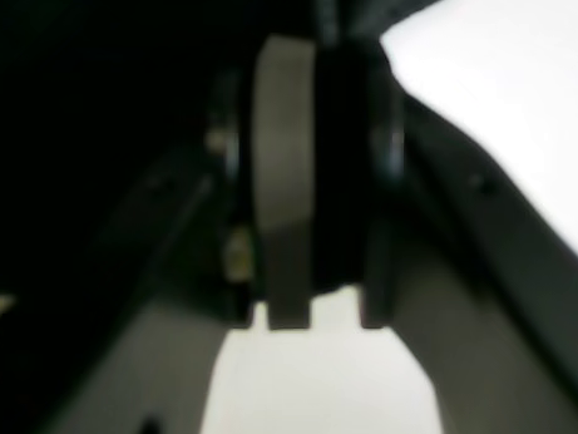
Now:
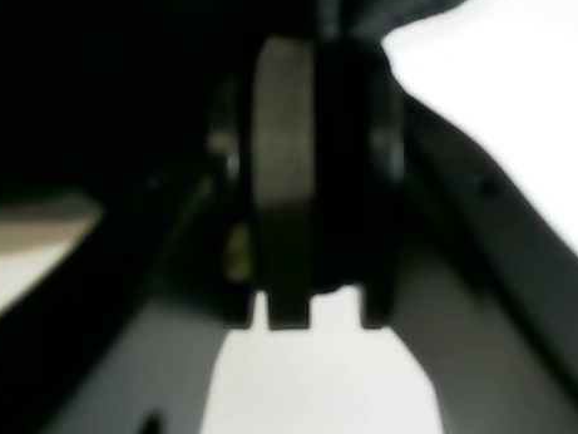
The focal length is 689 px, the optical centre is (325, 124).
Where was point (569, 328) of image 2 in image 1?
on the gripper
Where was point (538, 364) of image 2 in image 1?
on the gripper
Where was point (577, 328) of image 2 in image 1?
on the gripper
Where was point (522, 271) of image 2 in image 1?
on the gripper
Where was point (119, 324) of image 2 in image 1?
on the gripper
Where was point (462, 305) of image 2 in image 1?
on the gripper
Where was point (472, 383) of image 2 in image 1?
on the gripper
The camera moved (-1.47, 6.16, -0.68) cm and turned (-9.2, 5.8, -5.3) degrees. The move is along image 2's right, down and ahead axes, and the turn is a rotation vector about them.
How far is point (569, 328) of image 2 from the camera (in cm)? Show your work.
Match in image 1: it moves with the camera, so can't triangulate
Estimated depth ≈ 6.2 cm
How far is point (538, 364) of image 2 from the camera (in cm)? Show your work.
Match in image 1: it moves with the camera, so can't triangulate
Estimated depth ≈ 6.0 cm
